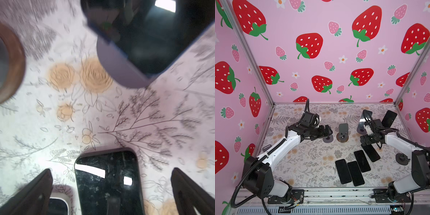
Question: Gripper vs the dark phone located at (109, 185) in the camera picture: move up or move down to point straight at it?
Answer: down

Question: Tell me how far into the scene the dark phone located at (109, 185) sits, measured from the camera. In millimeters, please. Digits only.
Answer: 138

